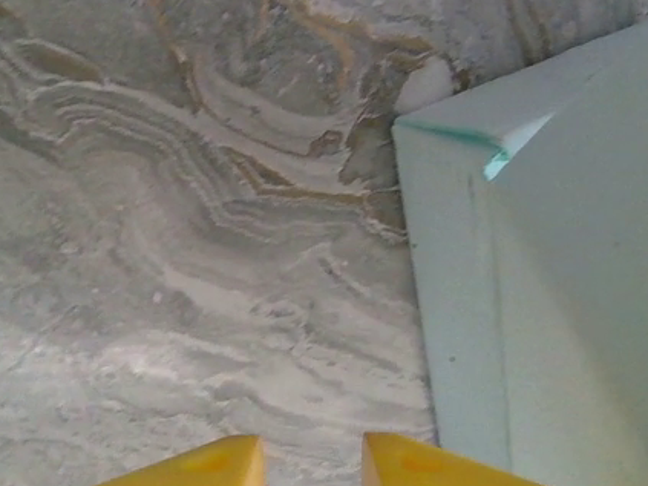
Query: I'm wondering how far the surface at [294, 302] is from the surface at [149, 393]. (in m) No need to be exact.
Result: 0.04 m.
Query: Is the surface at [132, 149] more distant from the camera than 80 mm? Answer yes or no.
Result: Yes.
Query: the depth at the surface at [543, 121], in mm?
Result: 129 mm.
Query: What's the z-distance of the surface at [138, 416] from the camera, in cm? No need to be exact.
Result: 15 cm.
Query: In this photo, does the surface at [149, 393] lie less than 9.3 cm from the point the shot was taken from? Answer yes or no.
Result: No.
